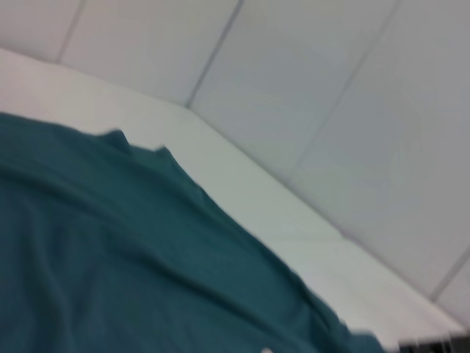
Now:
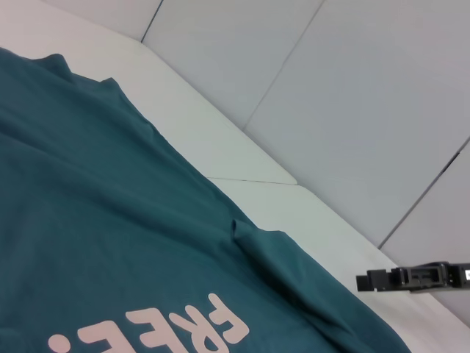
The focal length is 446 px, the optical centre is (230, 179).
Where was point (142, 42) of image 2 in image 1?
[188, 107]
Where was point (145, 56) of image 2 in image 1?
[191, 120]
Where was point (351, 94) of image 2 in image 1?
[392, 148]
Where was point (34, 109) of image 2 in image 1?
[99, 183]
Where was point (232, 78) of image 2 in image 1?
[273, 136]
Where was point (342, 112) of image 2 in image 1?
[384, 165]
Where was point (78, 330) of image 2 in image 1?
out of view
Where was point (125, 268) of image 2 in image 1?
[187, 333]
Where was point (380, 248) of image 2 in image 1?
[433, 300]
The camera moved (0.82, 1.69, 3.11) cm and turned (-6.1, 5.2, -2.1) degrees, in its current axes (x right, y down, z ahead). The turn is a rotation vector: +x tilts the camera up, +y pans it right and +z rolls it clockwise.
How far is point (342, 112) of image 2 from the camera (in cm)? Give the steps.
Same point in image 1: (384, 165)
Lens distortion: small
With the camera's turn undone = (384, 165) rotated by (6.1, -5.2, 2.1) degrees = (342, 123)
Disparity in y = 123 - 112 = 11 px
Pixels from centre = 123 - 179 = -56 px
Depth = (focal length * move down - pixels from centre * move ahead) / disparity = (446 * 1.69 - (-56) * 3.11) / 11 = (753.74 - (-174.16)) / 11 = 927.9 / 11 = 84.4 cm
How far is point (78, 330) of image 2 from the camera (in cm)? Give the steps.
Same point in image 1: out of view, so can't triangulate
Depth by eye ≈ 28.0 cm
